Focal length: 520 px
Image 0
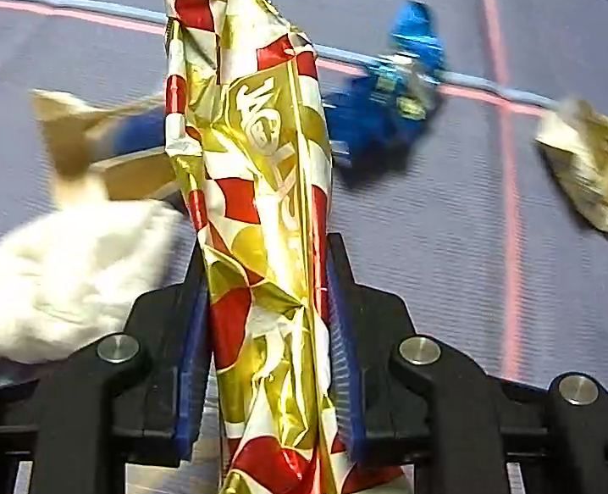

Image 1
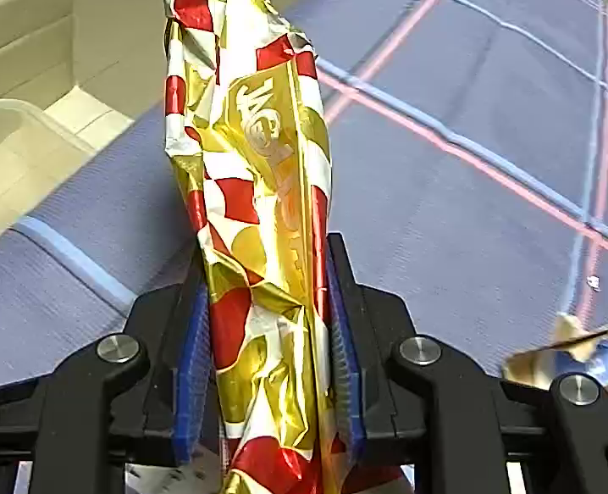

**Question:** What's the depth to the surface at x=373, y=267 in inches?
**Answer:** Approx. 8.7in.

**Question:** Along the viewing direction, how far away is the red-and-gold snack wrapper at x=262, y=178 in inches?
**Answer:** Approx. 4.8in.

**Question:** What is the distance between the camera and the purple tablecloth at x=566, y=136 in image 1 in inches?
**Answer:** Approx. 12.0in.

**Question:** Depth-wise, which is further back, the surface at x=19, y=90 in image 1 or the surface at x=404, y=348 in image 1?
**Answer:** The surface at x=19, y=90 in image 1.

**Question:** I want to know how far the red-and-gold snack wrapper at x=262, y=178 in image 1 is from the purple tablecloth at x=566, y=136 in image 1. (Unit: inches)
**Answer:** Approx. 10.3in.

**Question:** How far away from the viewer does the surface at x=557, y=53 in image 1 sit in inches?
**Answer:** Approx. 14.3in.

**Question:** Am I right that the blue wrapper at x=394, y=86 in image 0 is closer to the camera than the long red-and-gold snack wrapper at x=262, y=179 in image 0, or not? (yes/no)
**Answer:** No.

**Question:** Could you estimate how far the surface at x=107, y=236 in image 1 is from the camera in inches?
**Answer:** Approx. 7.8in.

